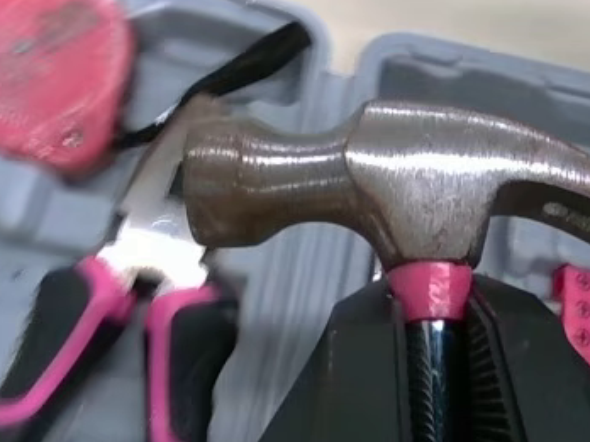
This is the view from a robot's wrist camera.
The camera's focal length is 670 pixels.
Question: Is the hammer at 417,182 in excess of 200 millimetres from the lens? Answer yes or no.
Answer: No.

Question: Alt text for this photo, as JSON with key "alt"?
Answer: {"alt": "A claw hammer held by a black gripper above a grey tool case with pink and black pliers"}

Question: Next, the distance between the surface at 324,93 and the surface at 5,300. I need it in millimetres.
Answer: 102

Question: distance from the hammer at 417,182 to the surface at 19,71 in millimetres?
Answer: 142

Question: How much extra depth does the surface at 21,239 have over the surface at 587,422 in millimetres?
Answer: 124

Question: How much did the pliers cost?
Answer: Can't tell from the photo.

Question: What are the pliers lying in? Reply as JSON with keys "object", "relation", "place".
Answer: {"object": "pliers", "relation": "in", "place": "grey plastic tool case"}

